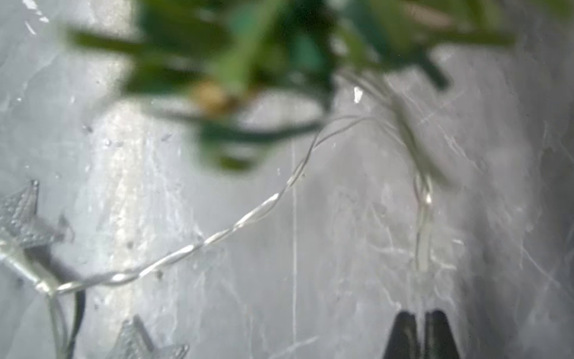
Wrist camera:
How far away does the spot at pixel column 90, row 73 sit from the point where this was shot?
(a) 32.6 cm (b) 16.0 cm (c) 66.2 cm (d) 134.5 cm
(b) 16.0 cm
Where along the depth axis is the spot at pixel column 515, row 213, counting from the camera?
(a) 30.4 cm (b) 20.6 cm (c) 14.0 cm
(c) 14.0 cm
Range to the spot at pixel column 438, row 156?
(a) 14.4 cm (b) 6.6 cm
(a) 14.4 cm
